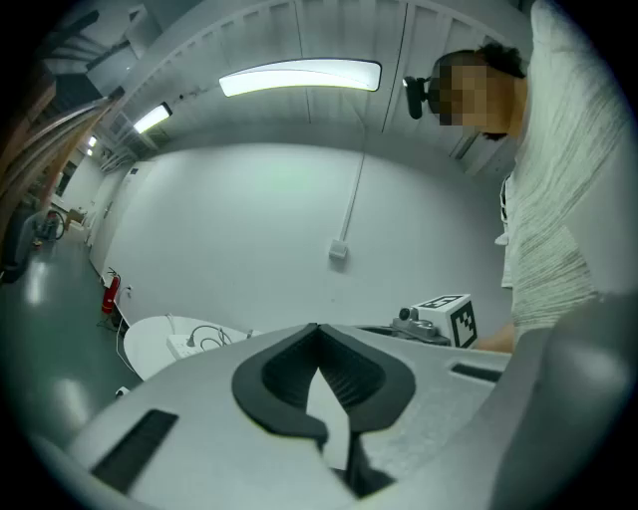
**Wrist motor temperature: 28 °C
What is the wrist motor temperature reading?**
The wrist motor temperature reading is 28 °C.

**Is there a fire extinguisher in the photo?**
Yes, there is a red fire extinguisher by the wall on the left.

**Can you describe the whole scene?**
A gripper with black fingers is seen from above its body in an indoor room with pale walls and bright ceiling lights. A person in a light-colored top is on the right, near a white cube with black-and-white square markers. On the left there is a rounded white table, a red fire extinguisher and a stretch of shiny floor.

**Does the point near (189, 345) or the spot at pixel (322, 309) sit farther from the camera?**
The spot at pixel (322, 309).

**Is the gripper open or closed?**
The gripper looks closed, with the tips of its fingers together.

